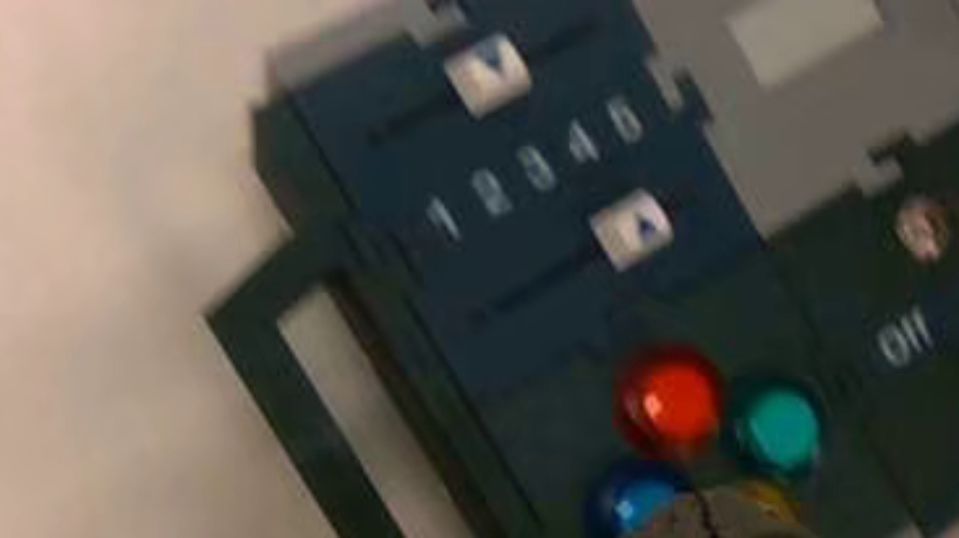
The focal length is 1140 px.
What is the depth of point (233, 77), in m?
0.376
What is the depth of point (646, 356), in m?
0.322
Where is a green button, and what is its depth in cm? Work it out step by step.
Location: (774, 427)
Endpoints: (735, 429), (819, 429)
Apparent span = 819 - 735 = 84 px
Actual span ≈ 2.5 cm
Depth = focal length · actual span / apparent span = 1140 · 2.5 / 84 = 33.9 cm
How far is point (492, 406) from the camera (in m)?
0.310
